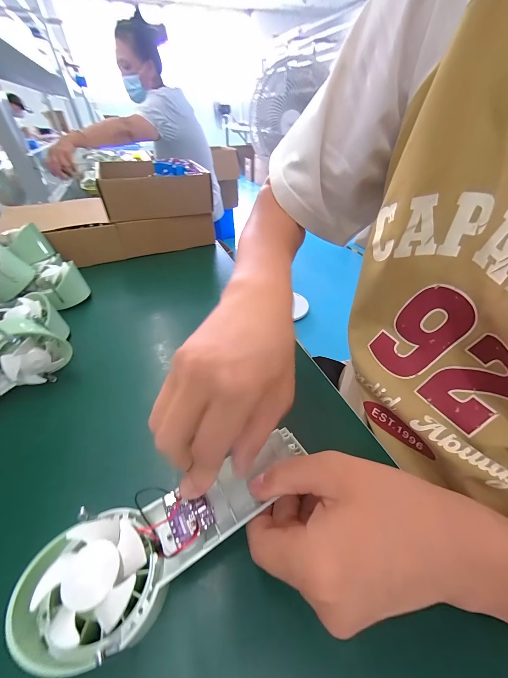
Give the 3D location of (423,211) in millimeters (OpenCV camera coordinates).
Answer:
(122, -92, 184)

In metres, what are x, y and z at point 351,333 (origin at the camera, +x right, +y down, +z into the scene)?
(0.094, -0.006, 0.245)

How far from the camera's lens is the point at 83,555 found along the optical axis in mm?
133

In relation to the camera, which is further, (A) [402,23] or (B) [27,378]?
(B) [27,378]

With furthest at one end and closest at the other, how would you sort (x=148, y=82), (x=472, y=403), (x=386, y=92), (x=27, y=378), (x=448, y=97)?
(x=148, y=82), (x=27, y=378), (x=472, y=403), (x=386, y=92), (x=448, y=97)

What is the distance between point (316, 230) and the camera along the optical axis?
0.294 metres

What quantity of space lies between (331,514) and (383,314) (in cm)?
16.8

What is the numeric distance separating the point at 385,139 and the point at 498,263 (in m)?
0.127

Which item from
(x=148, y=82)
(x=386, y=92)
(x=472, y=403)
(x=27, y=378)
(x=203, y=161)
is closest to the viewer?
(x=386, y=92)

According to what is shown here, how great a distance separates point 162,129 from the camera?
1.322 meters

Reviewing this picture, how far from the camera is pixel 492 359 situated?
19.2cm

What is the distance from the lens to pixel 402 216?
0.189m

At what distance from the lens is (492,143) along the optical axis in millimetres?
152

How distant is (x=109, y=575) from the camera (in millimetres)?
129

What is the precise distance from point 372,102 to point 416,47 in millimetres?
34

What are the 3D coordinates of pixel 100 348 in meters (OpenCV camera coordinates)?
(-0.232, 0.014, 0.385)

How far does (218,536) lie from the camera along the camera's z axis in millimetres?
156

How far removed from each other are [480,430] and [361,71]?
29.0 centimetres

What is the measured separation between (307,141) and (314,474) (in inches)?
11.17

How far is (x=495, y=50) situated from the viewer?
0.451 ft

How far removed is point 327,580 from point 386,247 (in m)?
0.215

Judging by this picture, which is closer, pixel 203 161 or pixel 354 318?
pixel 354 318

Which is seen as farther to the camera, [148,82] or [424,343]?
[148,82]
